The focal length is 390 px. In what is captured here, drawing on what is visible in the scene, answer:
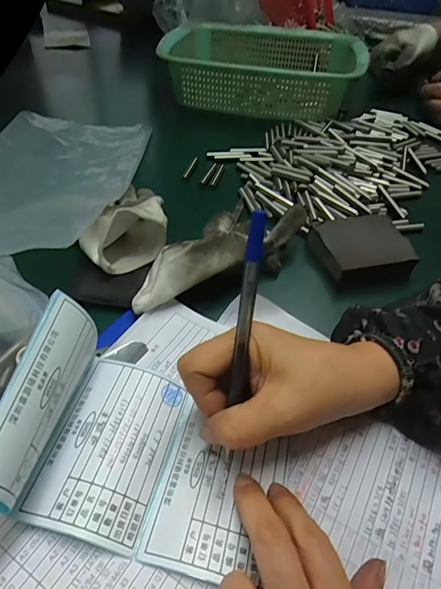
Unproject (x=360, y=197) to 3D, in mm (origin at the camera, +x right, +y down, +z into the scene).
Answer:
(154, -106, 426)

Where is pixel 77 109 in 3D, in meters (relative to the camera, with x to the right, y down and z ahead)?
(-0.468, -0.602, 1.268)

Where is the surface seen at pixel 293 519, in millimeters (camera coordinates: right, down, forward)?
(36, 110, 190)

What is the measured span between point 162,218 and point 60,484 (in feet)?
0.668

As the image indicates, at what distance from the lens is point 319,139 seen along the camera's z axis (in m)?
0.497

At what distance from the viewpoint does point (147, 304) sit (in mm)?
293

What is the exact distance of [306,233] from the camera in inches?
15.59

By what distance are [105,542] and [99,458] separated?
0.040 m

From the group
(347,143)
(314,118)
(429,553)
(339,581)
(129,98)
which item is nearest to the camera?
(339,581)

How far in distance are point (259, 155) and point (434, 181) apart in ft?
0.723

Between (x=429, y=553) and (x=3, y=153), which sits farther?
(x=3, y=153)

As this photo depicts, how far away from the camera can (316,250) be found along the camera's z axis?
1.199ft

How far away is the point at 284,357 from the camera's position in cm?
20.4

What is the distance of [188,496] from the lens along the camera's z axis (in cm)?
21.4

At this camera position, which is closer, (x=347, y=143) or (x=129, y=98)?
(x=347, y=143)

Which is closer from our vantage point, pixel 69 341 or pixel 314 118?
pixel 69 341

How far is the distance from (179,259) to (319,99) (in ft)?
1.236

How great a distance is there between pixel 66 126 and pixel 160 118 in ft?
2.189

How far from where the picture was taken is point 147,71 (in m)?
1.025

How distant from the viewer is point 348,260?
333 millimetres

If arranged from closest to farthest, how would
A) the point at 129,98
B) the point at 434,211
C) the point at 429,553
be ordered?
the point at 429,553 → the point at 434,211 → the point at 129,98

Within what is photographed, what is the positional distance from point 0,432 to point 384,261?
30.5cm

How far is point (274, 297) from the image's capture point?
34.6 centimetres
